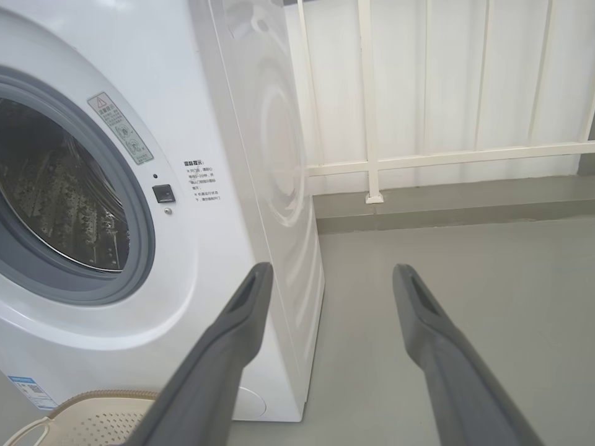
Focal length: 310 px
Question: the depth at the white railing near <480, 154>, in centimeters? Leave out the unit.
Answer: 110.6

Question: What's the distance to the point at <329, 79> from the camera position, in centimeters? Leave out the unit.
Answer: 113.8

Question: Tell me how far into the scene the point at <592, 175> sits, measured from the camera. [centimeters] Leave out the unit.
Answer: 113.7

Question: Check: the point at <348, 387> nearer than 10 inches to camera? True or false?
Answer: False

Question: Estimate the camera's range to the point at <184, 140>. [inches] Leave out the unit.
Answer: 12.9

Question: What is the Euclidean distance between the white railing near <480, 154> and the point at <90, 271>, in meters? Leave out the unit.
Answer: 1.234

